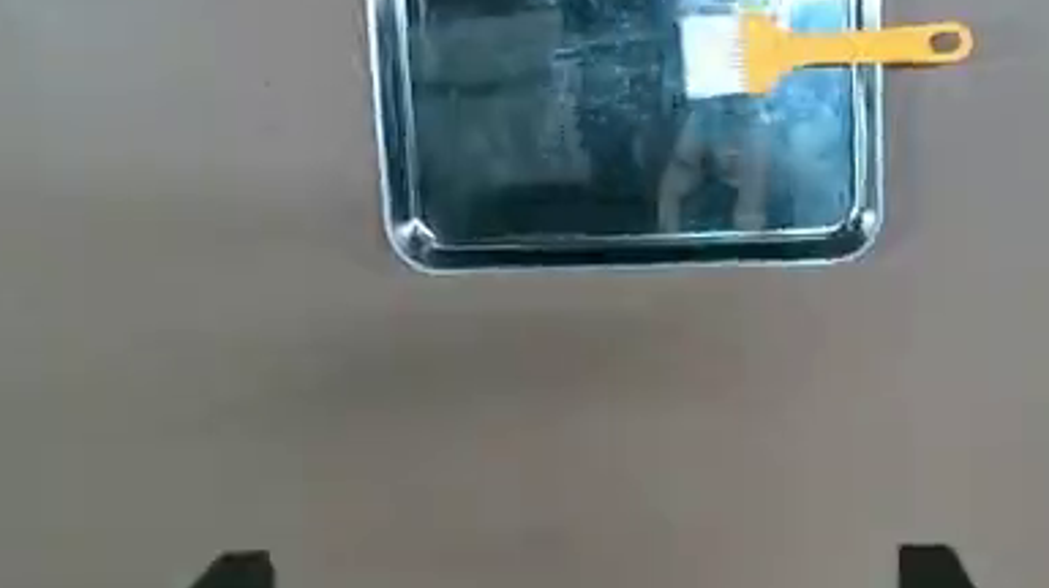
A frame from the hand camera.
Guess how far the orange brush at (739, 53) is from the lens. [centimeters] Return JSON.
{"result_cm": 55.6}
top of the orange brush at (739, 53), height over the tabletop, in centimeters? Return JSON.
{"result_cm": 1.7}
